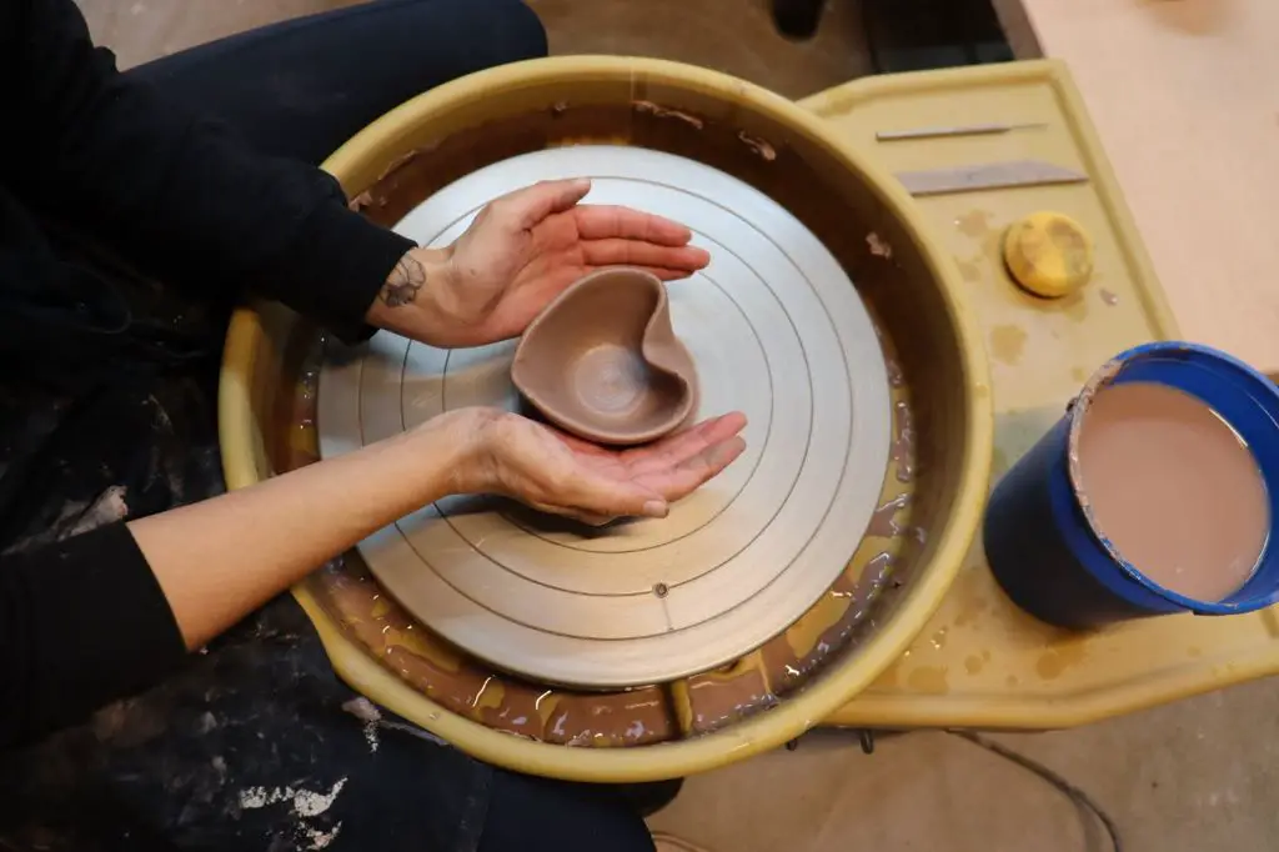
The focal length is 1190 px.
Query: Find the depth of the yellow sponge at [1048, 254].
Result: roughly 76.4 cm
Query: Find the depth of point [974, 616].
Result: roughly 71.4 cm
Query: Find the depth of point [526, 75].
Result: roughly 76.4 cm
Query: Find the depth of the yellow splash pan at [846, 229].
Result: roughly 80.3 cm
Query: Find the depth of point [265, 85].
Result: roughly 77.8 cm
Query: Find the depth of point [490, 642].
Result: roughly 66.6 cm
